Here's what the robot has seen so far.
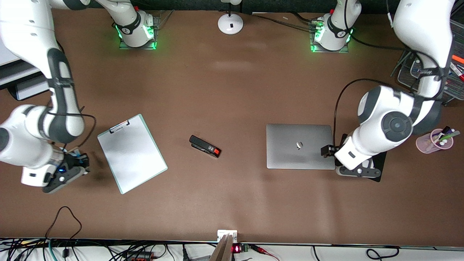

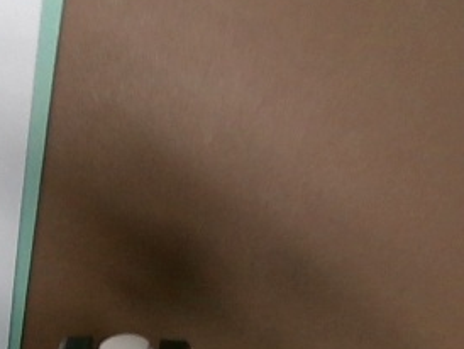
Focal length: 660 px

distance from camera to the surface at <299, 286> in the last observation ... 12 inches
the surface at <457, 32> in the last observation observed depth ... 11 inches
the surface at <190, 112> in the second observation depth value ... 11 inches
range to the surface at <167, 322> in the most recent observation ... 11 inches
